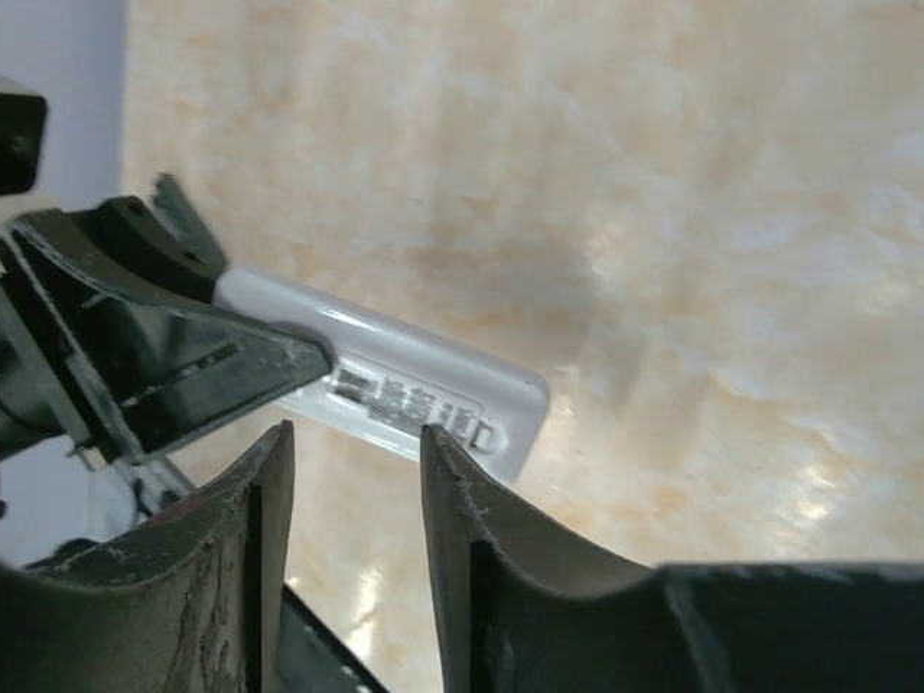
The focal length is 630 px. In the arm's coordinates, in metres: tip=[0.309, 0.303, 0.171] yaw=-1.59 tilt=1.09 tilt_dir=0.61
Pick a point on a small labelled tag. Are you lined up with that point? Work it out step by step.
Small labelled tag: pixel (409, 381)
Spot straight below the gripper: (647, 385)
Offset right in the picture ≈ -0.045 m
Offset up in the picture ≈ 0.004 m
Picture right, in the arm's axes = (cos(yaw), sin(yaw)) = (cos(-1.59), sin(-1.59)) = (-0.019, -1.000)
Picture up, in the arm's axes = (-sin(yaw), cos(yaw)) = (1.000, -0.019)
Move = offset right × picture right + offset up × picture up = -0.045 × (-0.019, -1.000) + 0.004 × (1.000, -0.019) = (0.005, 0.045) m
Goal = tip + move = (0.309, 0.303) + (0.005, 0.045) = (0.314, 0.348) m
Distance to move = √(0.005² + 0.045²) = 0.045 m
Lined up (within 0.02 m)? 0.045 ≥ 0.02, so no
